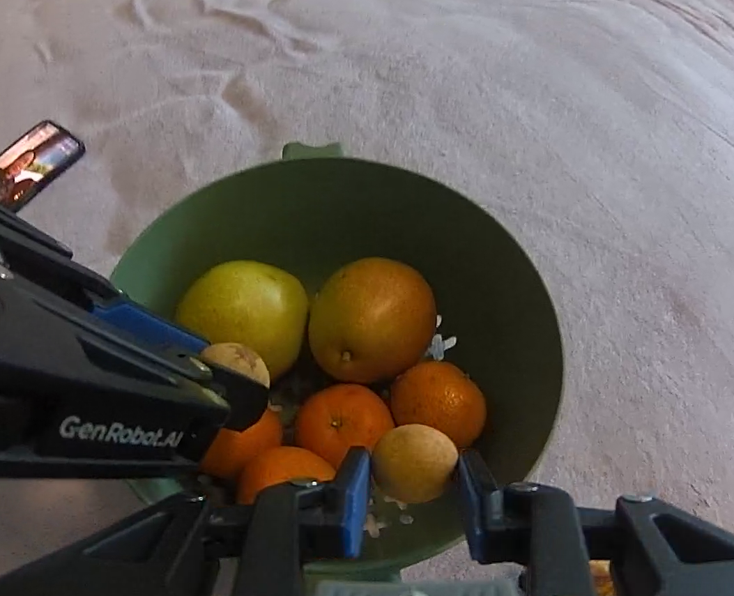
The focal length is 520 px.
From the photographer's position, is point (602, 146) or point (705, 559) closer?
point (705, 559)

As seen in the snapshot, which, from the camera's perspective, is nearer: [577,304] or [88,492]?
[88,492]

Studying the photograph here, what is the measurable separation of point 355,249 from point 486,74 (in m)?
0.277

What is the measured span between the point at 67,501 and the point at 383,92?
0.376 meters

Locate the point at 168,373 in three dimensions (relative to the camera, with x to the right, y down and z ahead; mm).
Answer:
(-43, 15, 107)

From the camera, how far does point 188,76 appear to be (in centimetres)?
41.2

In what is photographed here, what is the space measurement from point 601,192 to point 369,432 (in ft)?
0.921

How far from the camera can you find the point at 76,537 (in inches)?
8.32

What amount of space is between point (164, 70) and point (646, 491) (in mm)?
493

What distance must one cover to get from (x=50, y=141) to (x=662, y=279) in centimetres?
48.1

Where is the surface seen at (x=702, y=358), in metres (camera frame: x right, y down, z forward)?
(0.226, 0.038, 0.300)

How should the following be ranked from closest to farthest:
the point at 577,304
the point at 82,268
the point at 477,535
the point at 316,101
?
the point at 477,535 → the point at 82,268 → the point at 577,304 → the point at 316,101

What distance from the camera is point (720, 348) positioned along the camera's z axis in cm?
30.6

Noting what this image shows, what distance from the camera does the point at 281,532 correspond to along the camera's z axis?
0.080 meters

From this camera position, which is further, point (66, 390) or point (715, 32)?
point (715, 32)

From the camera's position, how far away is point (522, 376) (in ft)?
0.718

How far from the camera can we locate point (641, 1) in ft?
2.272

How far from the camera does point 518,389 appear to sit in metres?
0.219

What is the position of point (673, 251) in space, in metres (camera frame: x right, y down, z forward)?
(0.235, -0.040, 0.354)

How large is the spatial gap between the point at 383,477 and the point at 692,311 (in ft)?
0.978

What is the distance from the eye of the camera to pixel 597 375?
28.7cm

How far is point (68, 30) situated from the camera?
464 millimetres

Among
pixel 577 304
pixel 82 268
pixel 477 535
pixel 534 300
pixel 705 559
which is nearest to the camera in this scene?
pixel 705 559
